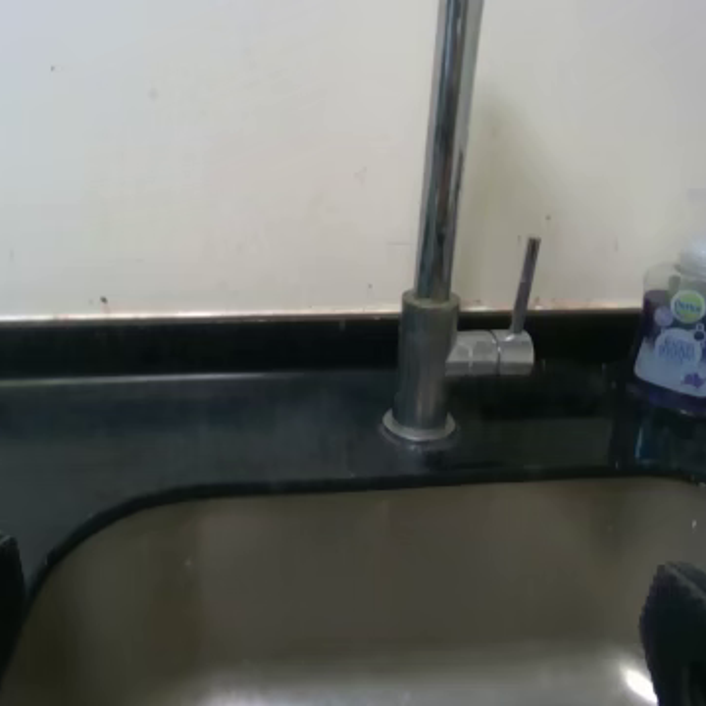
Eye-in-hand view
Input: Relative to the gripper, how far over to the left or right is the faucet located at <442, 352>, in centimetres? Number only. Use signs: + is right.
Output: 6.4
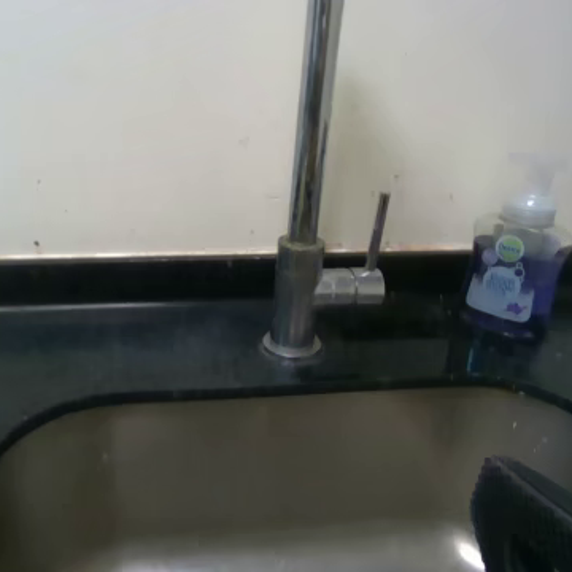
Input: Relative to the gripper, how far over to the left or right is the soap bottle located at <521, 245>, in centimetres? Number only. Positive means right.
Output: 25.4
